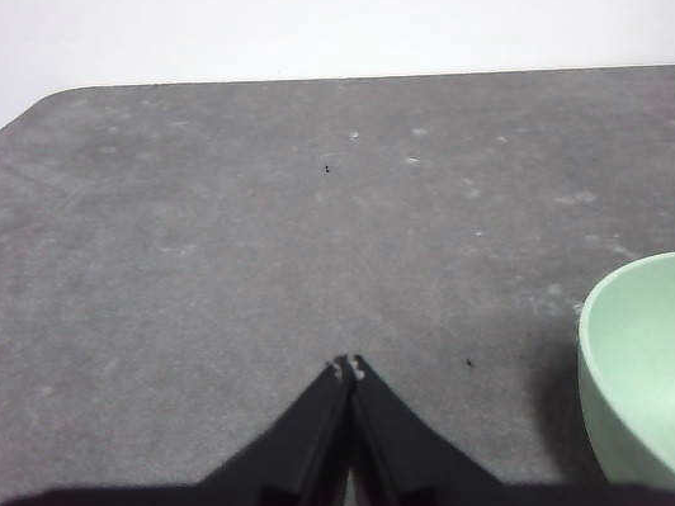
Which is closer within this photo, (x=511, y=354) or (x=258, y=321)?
(x=511, y=354)

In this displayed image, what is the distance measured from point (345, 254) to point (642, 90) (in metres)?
0.50

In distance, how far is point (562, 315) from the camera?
1.099ft

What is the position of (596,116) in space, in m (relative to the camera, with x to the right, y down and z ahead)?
(0.278, -0.147, 0.616)

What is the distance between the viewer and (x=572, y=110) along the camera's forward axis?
631mm

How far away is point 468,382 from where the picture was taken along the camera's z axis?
0.29 metres

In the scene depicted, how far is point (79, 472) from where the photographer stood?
25.6 centimetres

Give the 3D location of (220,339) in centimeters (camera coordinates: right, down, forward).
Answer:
(-6.7, 4.9, 32.8)

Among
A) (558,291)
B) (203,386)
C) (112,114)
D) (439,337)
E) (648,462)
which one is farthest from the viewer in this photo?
(112,114)

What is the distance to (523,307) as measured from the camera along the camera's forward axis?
0.34 meters

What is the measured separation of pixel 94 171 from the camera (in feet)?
1.74

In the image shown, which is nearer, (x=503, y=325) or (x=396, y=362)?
(x=396, y=362)

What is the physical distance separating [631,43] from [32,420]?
31.35 inches

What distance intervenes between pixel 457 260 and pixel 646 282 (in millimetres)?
150

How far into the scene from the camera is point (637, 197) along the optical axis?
457 mm

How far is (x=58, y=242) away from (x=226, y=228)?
120 millimetres

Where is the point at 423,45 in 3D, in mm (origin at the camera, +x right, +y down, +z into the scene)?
(110, -268, 745)

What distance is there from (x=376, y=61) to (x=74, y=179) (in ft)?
1.35

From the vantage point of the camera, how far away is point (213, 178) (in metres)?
0.51

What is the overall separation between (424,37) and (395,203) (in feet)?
1.21

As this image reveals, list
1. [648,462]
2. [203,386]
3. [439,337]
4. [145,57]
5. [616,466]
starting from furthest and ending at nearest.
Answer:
[145,57] > [439,337] > [203,386] > [616,466] > [648,462]

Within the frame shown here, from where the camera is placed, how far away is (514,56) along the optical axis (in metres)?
0.76

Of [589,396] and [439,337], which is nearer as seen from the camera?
[589,396]
